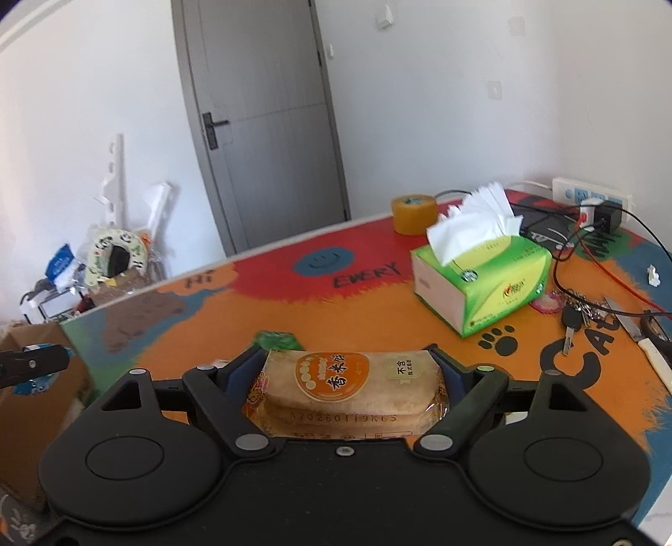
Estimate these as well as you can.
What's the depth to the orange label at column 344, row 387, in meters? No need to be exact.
0.11 m
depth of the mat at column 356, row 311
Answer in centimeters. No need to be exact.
36 cm
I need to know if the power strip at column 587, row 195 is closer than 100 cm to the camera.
Yes
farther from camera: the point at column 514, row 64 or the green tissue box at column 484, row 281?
The point at column 514, row 64
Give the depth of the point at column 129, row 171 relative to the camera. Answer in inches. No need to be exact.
58 in
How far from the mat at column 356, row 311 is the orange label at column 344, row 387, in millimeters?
255 mm
